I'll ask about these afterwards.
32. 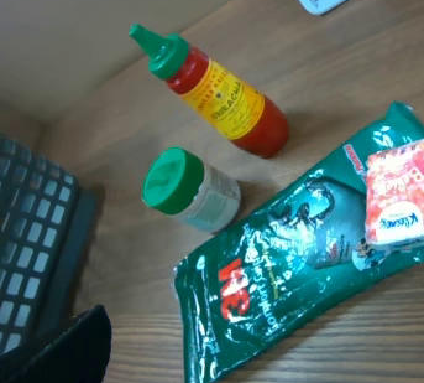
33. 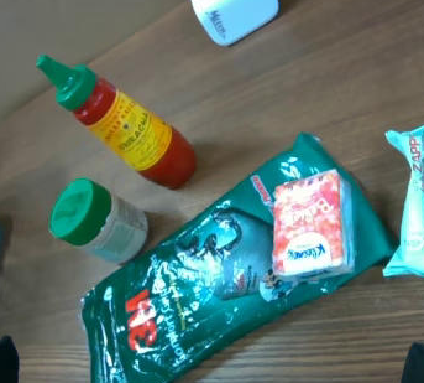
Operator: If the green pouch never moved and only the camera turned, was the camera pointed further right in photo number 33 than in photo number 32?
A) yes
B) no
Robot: A)
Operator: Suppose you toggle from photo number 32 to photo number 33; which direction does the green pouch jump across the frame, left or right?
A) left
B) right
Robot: A)
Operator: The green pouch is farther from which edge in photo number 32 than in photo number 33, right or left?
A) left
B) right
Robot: A)
